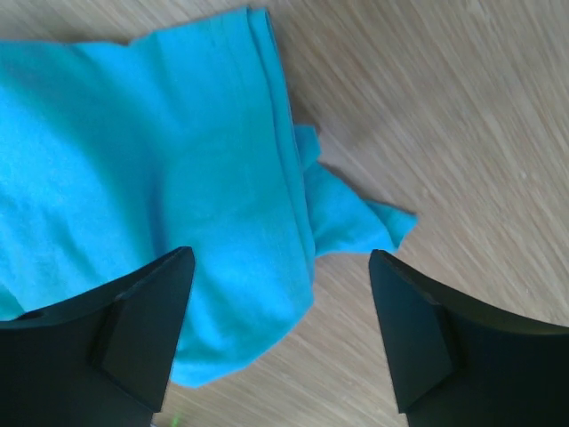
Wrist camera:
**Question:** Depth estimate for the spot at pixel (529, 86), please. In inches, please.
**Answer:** Approximately 7.0 inches.

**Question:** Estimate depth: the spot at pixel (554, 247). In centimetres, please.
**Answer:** Approximately 23.6 centimetres.

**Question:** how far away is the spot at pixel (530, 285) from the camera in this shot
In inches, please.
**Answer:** Approximately 10.1 inches.

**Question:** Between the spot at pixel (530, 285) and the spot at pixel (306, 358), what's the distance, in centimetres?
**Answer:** Approximately 18.8 centimetres.

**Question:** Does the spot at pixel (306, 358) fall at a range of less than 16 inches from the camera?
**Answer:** Yes.

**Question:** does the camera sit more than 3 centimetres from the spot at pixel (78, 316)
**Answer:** Yes.

